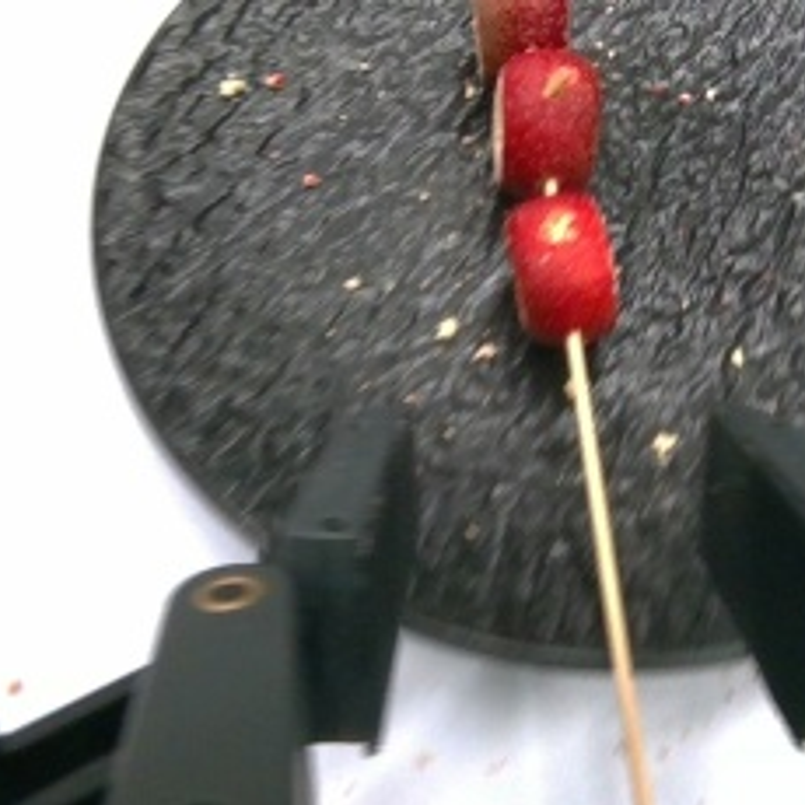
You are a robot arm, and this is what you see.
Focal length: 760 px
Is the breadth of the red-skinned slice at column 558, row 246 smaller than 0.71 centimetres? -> no
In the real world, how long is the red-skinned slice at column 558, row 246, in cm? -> 2.5 centimetres
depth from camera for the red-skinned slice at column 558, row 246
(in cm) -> 14.1 centimetres
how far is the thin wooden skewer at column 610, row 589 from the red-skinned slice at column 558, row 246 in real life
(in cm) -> 6.2 centimetres
